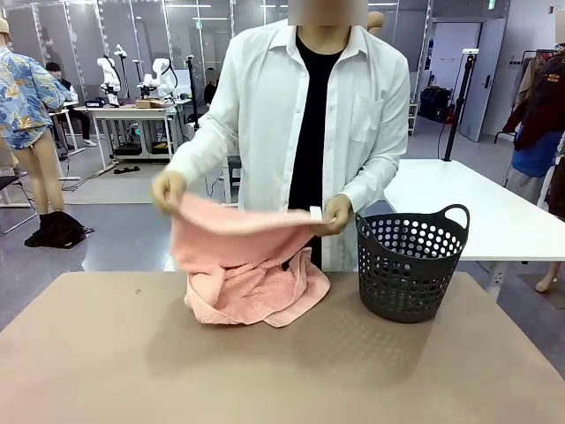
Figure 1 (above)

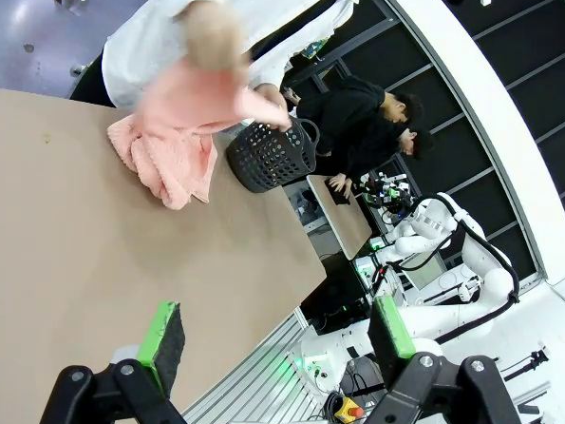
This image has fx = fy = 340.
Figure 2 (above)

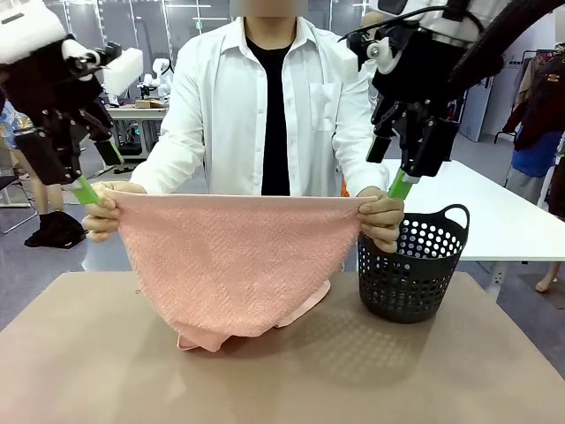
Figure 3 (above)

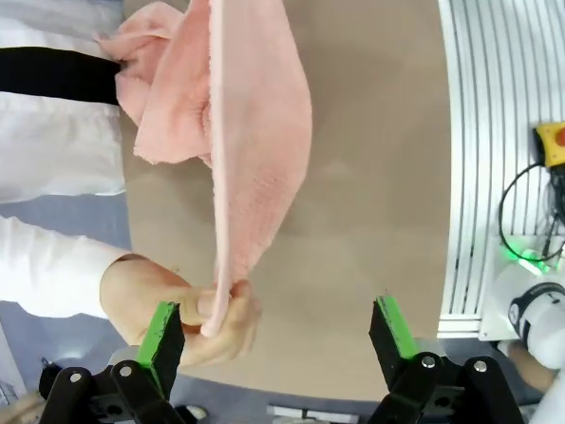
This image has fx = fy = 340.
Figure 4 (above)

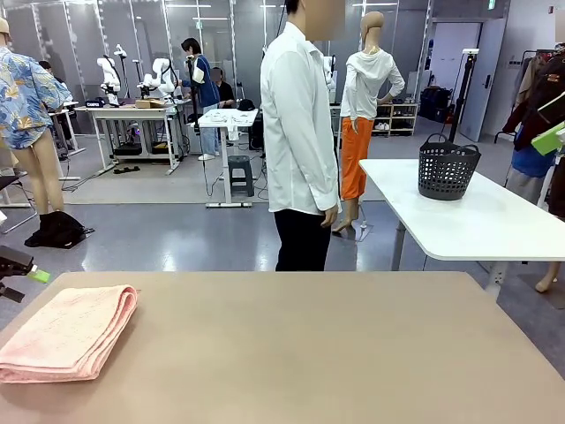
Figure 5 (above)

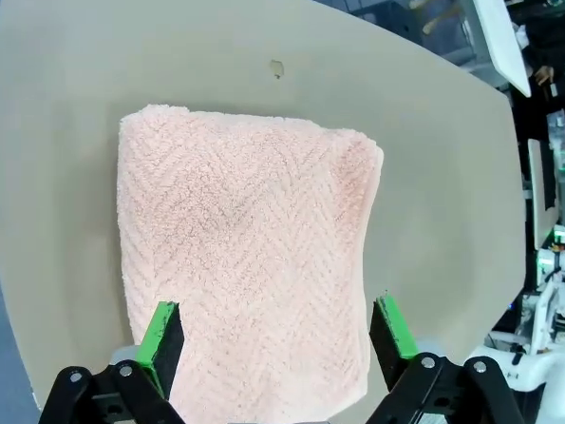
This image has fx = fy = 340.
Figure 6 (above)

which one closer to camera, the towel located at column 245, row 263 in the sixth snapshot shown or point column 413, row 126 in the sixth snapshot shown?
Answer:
The towel located at column 245, row 263 in the sixth snapshot shown
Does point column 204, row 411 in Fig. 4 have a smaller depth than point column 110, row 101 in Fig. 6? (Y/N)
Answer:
N
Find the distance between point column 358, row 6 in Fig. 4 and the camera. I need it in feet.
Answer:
1.6 feet
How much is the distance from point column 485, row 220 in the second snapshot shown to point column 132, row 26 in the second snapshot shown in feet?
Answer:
16.2 feet
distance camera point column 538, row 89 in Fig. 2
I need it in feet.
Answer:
11.4 feet
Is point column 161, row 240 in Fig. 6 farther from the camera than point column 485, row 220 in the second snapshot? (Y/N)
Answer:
N
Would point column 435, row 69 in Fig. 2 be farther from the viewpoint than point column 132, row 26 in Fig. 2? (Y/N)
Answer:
Y
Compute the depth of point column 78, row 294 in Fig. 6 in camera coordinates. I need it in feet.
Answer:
0.7 feet
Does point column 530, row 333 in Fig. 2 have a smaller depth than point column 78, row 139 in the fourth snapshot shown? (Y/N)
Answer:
N
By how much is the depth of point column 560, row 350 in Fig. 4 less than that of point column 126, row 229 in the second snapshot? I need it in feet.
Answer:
0.6 feet
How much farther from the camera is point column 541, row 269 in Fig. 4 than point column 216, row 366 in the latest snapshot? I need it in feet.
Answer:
0.9 feet
